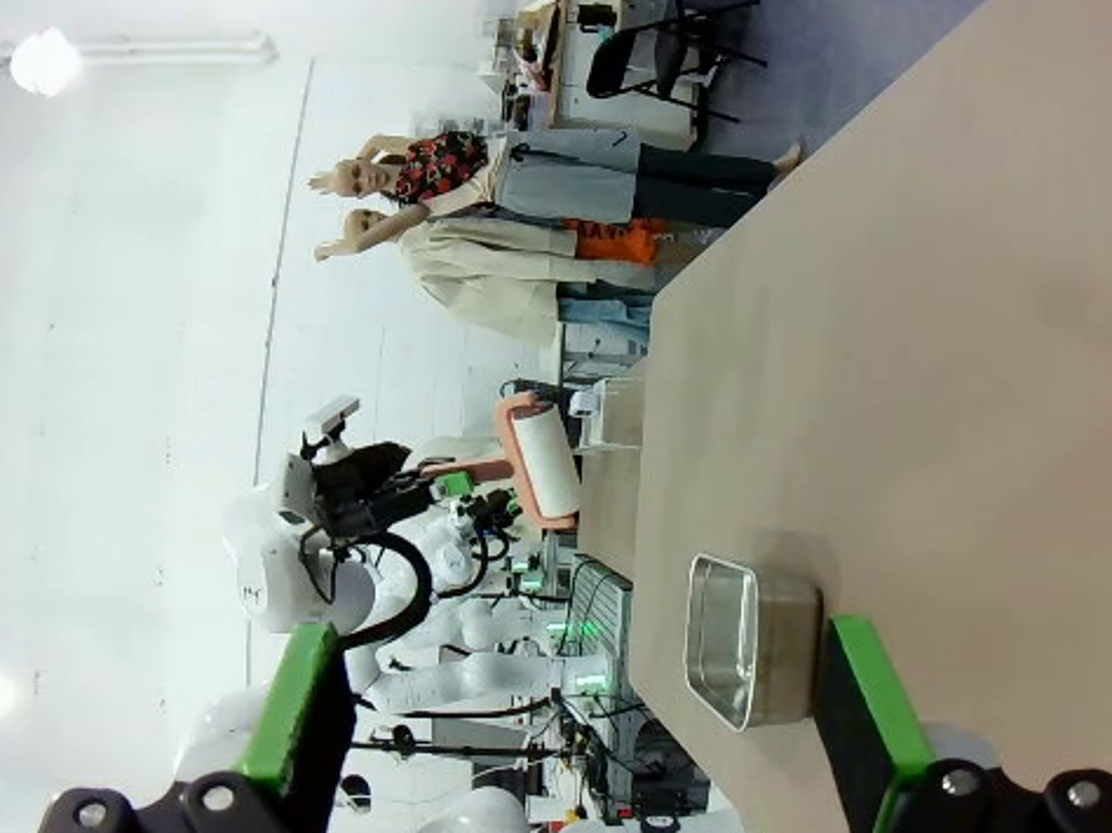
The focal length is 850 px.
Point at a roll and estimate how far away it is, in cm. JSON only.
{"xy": [538, 423], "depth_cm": 77.9}
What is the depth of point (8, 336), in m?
3.63
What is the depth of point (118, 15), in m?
3.65
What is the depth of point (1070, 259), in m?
0.37
